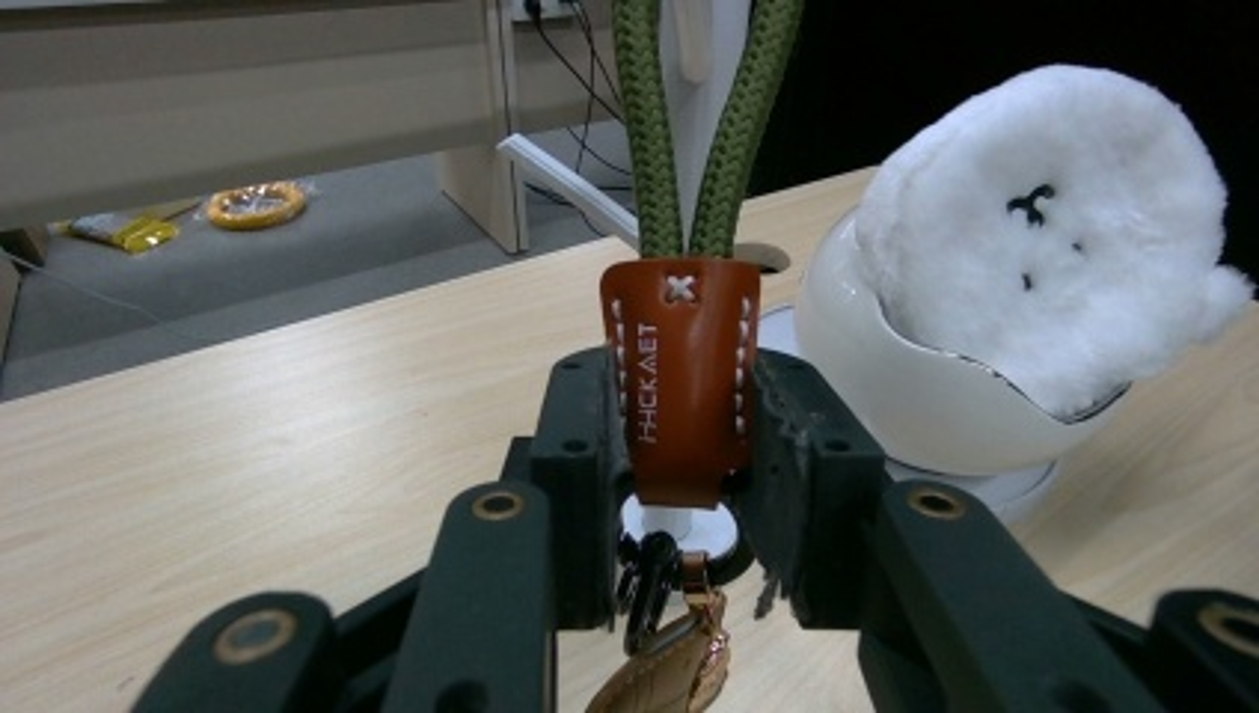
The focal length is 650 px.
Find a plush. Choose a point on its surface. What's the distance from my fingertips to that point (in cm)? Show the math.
Where the fingertips would meet: pixel (684, 399), depth: about 11.4 cm
Plush: pixel (1043, 209), depth: about 24.1 cm
Forward = object depth - fingertip depth = 24.1 - 11.4 = 12.7 cm
Right of the fingertips: about 14.7 cm
Down from the fingertips: about -6.3 cm
Total distance = sqrt(forward^2 + right^2 + down^2) = sqrt(12.7^2 + 14.7^2 + (-6.3)^2) = 20.4 cm
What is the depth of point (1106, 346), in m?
0.240
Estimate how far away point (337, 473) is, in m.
0.296
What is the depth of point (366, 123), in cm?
142.5
